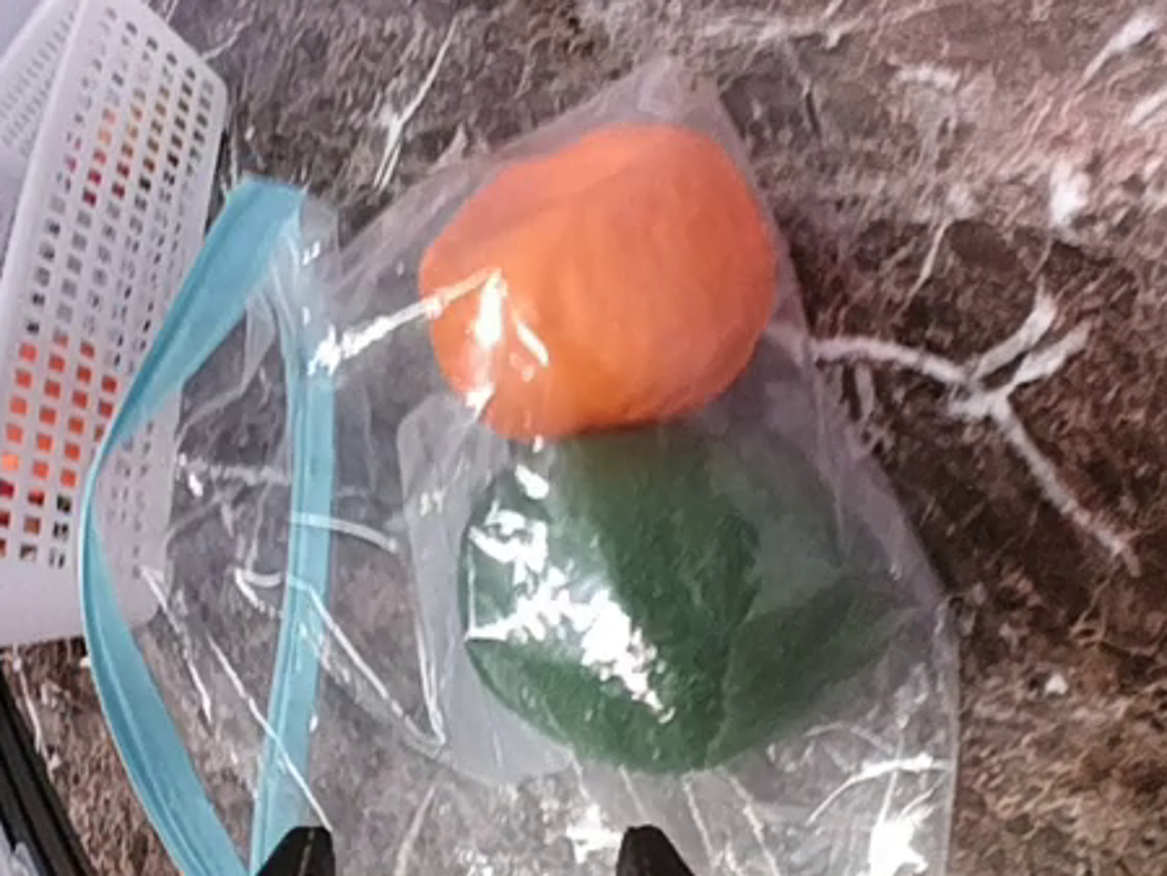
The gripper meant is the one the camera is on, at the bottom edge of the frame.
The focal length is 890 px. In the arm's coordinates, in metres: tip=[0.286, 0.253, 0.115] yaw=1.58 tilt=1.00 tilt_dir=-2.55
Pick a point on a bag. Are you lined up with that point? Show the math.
Bag: at (515, 557)
Spot straight below the gripper: (804, 783)
Error right in the image: about -0.029 m
Error up in the image: about 0.046 m
Image right, in the arm's axes = (cos(yaw), sin(yaw)) = (cos(1.58), sin(1.58)) = (-0.009, 1.000)
Image up, in the arm's axes = (-sin(yaw), cos(yaw)) = (-1.000, -0.009)
Move = error right * image right + error up * image up = -0.029 * (-0.009, 1.000) + 0.046 * (-1.000, -0.009) = (-0.046, -0.029) m
New position = tip + move = (0.286, 0.253) + (-0.046, -0.029) = (0.240, 0.224) m
Length of the move = sqrt((-0.046)^2 + (-0.029)^2) = 0.054 m
Lined up (within 0.02 m)? 0.054 >= 0.02, so no
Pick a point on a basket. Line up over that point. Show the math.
Basket: at (66, 217)
Spot straight below the gripper: (804, 783)
Error right in the image: about -0.238 m
Error up in the image: about 0.201 m
Image right, in the arm's axes = (cos(yaw), sin(yaw)) = (cos(1.58), sin(1.58)) = (-0.009, 1.000)
Image up, in the arm's axes = (-sin(yaw), cos(yaw)) = (-1.000, -0.009)
Move = error right * image right + error up * image up = -0.238 * (-0.009, 1.000) + 0.201 * (-1.000, -0.009) = (-0.199, -0.240) m
New position = tip + move = (0.286, 0.253) + (-0.199, -0.240) = (0.087, 0.013) m
Length of the move = sqrt((-0.199)^2 + (-0.240)^2) = 0.312 m
Already lined up (within 0.02 m)? 0.312 >= 0.02, so no
